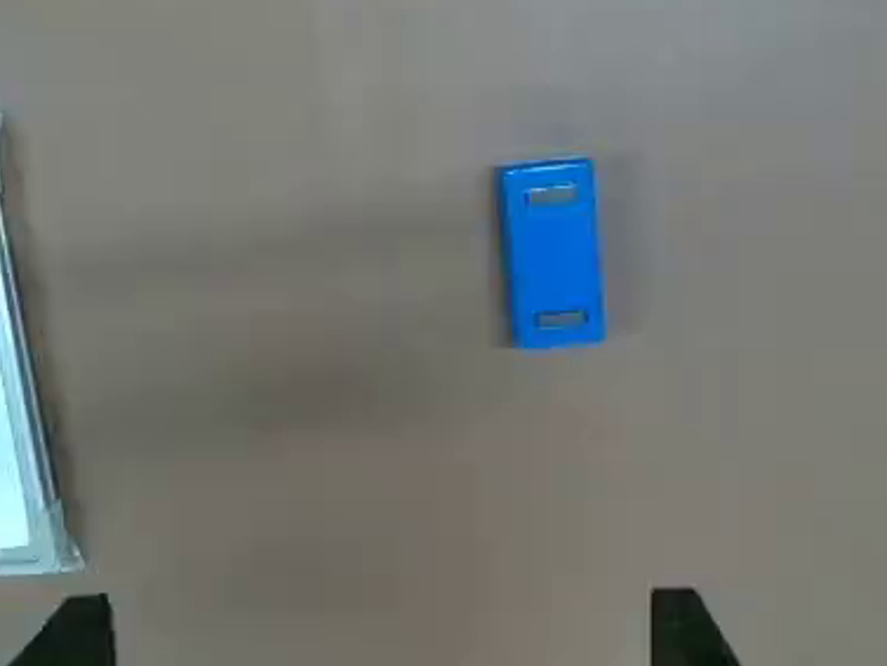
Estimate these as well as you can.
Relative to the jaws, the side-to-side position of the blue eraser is 7 centimeters right.
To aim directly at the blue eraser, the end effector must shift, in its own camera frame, up.
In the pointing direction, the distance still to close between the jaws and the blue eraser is 37 centimeters.
